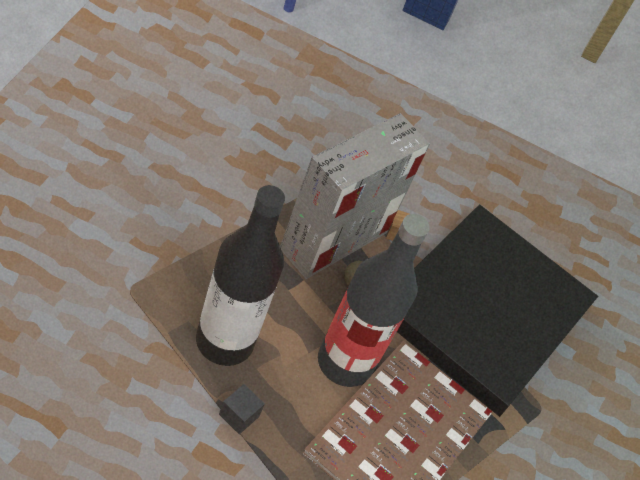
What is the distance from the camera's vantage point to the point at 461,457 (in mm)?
1318

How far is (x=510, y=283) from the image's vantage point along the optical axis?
1.457 m

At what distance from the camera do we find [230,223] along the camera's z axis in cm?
145.0

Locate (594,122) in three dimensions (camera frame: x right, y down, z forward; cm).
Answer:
(74.8, -32.0, 285.0)

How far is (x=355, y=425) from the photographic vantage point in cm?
129.6

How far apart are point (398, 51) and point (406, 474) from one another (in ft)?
5.753

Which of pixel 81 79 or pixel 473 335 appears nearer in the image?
pixel 473 335

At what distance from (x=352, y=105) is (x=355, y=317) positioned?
51.2 centimetres

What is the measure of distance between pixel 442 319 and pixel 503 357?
94mm

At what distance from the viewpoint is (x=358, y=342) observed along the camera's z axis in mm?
1254

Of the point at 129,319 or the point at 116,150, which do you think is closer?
the point at 129,319

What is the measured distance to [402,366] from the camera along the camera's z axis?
136.2 centimetres

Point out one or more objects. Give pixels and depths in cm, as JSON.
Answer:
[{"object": "bottle", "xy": [242, 284], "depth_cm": 116.9}]

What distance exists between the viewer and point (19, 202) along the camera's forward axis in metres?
1.389

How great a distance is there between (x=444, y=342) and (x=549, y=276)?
0.693 feet

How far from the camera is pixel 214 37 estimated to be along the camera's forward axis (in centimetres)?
165.5

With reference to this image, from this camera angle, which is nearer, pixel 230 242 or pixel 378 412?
pixel 230 242

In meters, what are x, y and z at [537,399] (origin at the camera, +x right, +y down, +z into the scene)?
(0.291, 0.213, 1.399)
